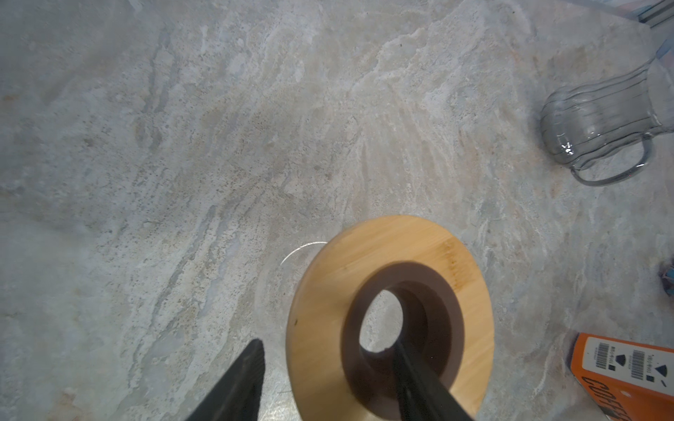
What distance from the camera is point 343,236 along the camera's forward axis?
0.098 m

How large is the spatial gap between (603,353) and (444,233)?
13.95 inches

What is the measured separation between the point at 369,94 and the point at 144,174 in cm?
21.7

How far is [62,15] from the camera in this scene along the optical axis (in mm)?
176

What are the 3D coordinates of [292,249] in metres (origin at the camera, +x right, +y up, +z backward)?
(-0.035, -0.029, -0.211)

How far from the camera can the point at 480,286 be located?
116 millimetres

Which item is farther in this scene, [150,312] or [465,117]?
[465,117]

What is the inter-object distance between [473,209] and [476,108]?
12.2 cm

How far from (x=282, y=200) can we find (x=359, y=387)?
0.152m

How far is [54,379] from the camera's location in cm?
15.6

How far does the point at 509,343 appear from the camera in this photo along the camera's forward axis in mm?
279

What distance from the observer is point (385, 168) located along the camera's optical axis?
0.818ft

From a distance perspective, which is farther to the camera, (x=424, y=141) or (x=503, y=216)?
(x=503, y=216)

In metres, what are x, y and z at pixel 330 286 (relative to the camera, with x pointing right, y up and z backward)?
(0.000, -0.026, -0.093)

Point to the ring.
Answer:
(401,240)

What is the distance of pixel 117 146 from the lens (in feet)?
0.586

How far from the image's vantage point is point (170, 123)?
191 millimetres

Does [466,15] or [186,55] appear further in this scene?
[466,15]
